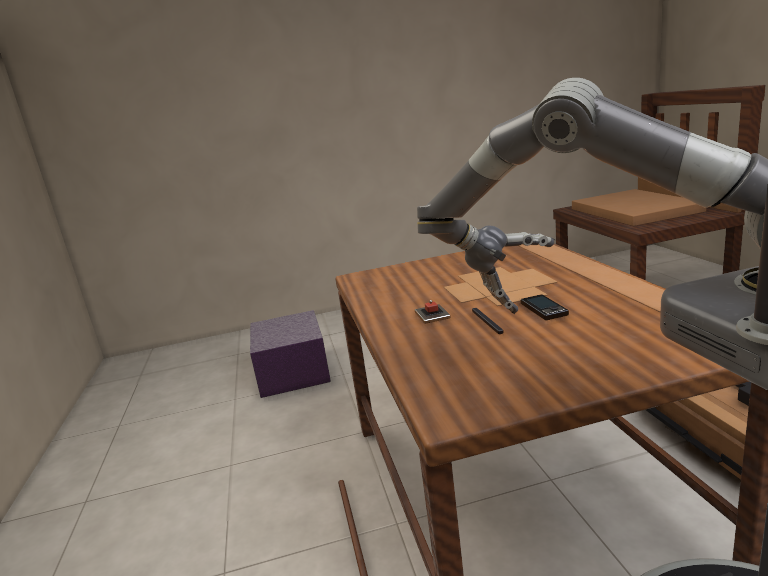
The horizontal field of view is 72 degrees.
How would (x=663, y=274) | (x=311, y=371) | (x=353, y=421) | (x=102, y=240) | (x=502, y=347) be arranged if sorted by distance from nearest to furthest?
(x=502, y=347) → (x=353, y=421) → (x=311, y=371) → (x=102, y=240) → (x=663, y=274)

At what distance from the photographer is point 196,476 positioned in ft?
7.771

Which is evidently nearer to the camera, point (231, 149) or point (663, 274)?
point (231, 149)

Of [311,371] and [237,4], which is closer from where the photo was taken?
[311,371]

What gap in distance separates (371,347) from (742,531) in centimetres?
115.4

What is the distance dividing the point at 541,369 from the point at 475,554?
0.828 m

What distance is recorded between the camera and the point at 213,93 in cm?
346.8

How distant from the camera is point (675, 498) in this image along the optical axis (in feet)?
6.187

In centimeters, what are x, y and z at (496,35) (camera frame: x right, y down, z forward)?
(79.9, -179.4, 377.6)

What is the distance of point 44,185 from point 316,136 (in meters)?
1.768

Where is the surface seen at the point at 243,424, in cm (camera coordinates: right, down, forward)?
(-72.0, 70.0, 272.6)

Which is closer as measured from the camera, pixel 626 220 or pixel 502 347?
pixel 502 347

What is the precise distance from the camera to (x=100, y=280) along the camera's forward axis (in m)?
3.643

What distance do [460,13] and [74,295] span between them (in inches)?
127.23

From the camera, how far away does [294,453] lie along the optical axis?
243.4 centimetres

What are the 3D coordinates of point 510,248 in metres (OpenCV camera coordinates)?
(0.554, -0.173, 2.330)

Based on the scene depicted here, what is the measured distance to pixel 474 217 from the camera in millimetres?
4142

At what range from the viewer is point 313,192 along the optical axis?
3.801 m

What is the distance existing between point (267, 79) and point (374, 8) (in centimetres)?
85.7

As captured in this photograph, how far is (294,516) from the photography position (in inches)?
80.75

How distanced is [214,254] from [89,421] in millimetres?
1343

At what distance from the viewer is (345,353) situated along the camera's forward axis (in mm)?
3359

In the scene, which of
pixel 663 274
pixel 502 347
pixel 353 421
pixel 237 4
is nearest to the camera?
pixel 502 347
